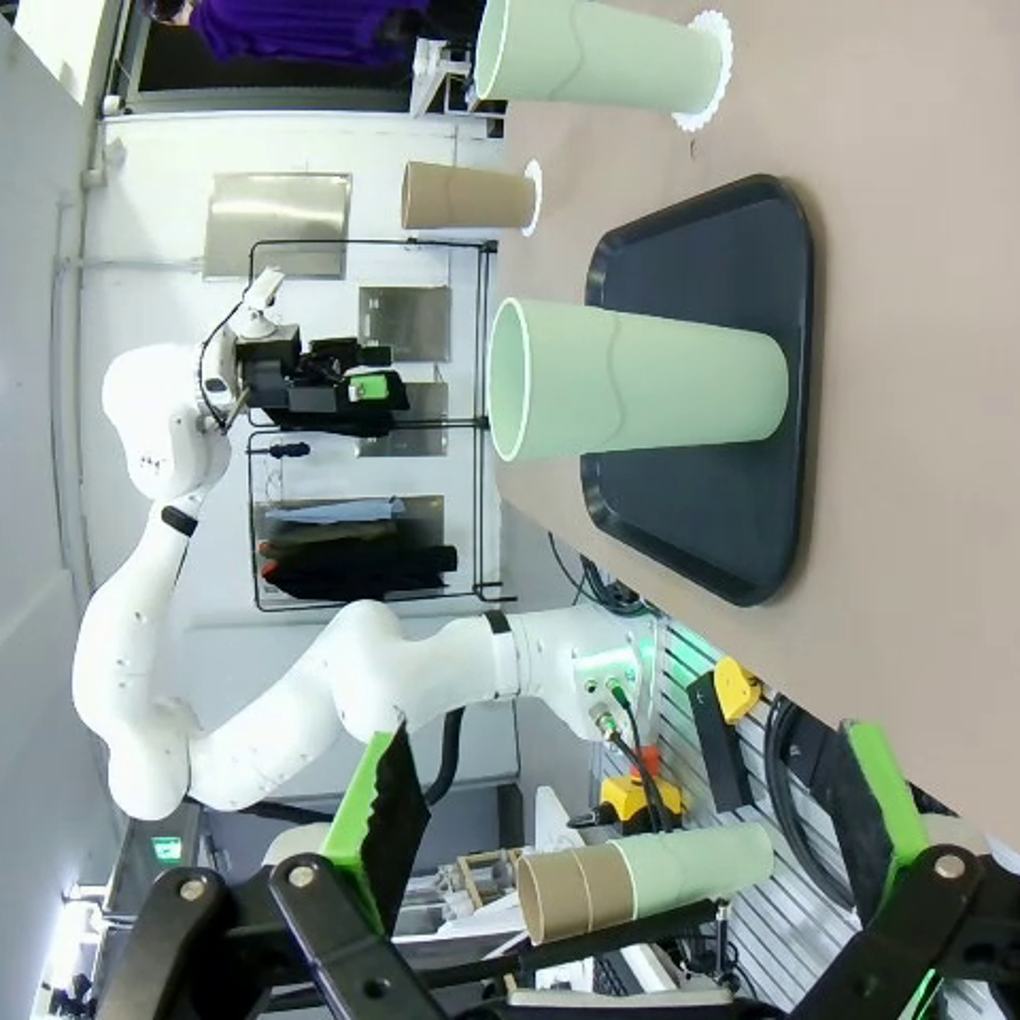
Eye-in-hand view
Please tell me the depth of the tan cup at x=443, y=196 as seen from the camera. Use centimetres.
83.1 centimetres

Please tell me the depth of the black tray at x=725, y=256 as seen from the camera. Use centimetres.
48.3 centimetres

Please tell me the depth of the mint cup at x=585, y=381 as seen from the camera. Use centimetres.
37.4 centimetres

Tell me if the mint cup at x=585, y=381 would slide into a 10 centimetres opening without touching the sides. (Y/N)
Y

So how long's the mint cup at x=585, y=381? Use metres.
0.172 metres

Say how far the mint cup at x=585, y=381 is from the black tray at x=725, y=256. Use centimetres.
17.6 centimetres

